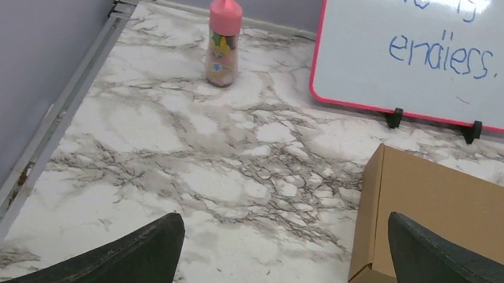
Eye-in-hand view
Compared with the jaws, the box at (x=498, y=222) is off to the right.
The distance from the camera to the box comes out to 439 mm.
